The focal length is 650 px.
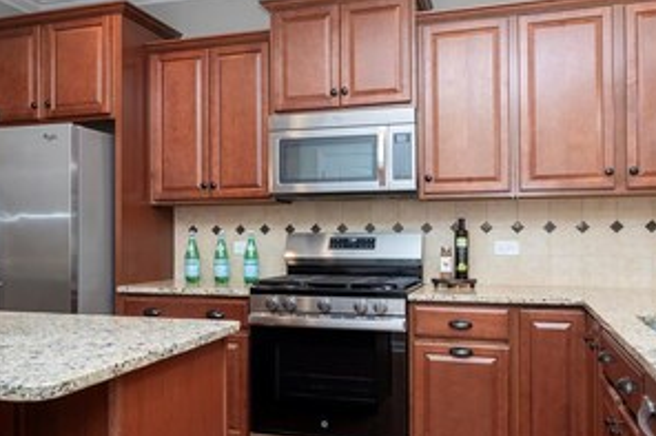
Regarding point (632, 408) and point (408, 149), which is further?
point (408, 149)

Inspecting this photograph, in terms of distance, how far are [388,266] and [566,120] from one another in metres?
1.13

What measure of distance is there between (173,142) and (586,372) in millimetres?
2379

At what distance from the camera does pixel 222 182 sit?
3.59 metres

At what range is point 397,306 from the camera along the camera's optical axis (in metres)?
3.01

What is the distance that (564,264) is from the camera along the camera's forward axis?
3.47 m

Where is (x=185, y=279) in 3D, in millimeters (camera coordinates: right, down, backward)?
(-879, 376, -3869)

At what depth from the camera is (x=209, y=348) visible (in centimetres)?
180

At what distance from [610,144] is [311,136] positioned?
55.4 inches

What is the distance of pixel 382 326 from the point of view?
118 inches

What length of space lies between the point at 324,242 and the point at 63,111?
1.63m

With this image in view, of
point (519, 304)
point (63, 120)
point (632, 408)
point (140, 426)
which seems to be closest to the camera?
point (140, 426)

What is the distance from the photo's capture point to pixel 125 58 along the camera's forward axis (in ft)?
11.4

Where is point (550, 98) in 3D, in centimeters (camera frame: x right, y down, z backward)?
(103, -57, -320)

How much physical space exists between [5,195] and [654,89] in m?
3.19

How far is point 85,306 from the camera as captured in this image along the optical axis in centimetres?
323

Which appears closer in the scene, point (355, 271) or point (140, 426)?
point (140, 426)

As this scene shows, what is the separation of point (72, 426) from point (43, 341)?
233 millimetres

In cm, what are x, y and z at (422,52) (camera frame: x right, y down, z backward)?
(46, -83, -332)

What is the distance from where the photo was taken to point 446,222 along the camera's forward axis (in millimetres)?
3620

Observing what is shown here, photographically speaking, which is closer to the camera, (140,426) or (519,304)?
(140,426)

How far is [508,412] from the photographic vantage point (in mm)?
2959

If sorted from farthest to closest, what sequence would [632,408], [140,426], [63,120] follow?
[63,120], [632,408], [140,426]
